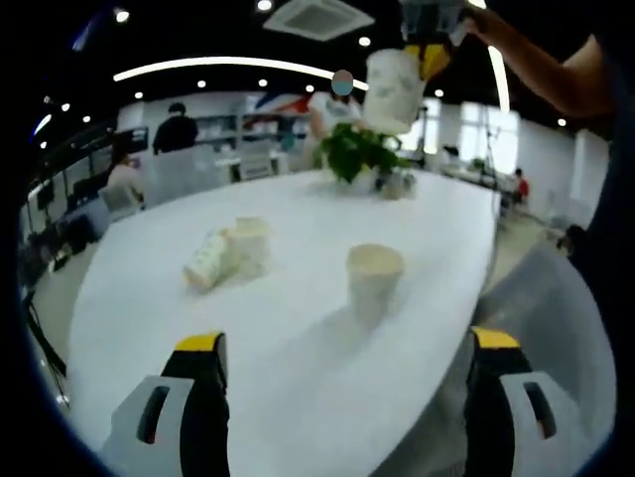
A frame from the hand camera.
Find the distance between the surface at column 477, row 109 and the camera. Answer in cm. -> approx. 361.2 cm
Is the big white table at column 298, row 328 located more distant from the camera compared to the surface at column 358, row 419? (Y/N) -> Y
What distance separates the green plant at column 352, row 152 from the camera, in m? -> approx. 0.726 m
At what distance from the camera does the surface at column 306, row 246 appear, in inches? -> approx. 17.9 in
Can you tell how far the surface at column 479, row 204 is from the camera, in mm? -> approx. 941 mm
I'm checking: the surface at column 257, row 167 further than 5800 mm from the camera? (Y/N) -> N
